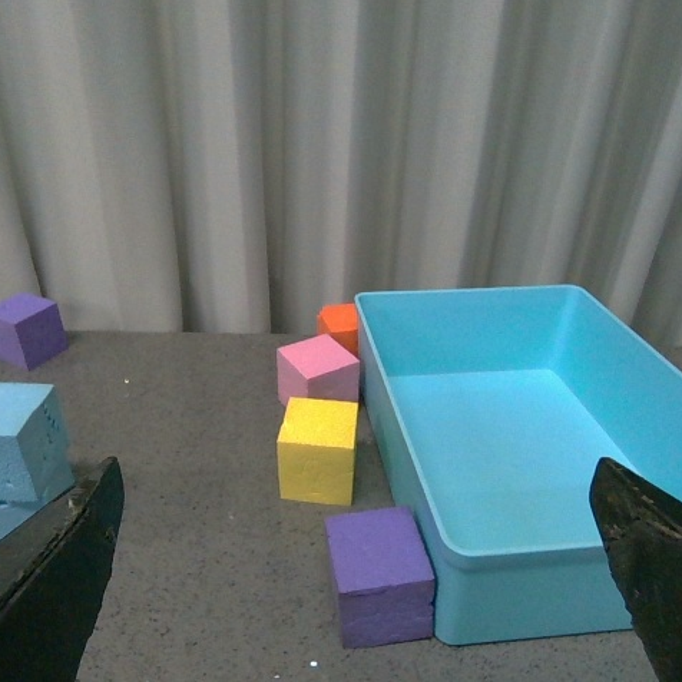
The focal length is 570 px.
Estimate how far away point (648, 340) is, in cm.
74.2
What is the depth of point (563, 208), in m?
0.631
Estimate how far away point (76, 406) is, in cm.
58.6
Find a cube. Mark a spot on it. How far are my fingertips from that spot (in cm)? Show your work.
Where the fingertips would meet: at (343, 473), depth: about 10.0 cm
Cube: at (378, 559), depth: about 34.8 cm
Forward = object depth - fingertip depth = 34.8 - 10.0 = 24.8 cm
Right of the fingertips: about 4.1 cm
Down from the fingertips: about 10.9 cm
Total distance = sqrt(forward^2 + right^2 + down^2) = sqrt(24.8^2 + 4.1^2 + 10.9^2) = 27.4 cm
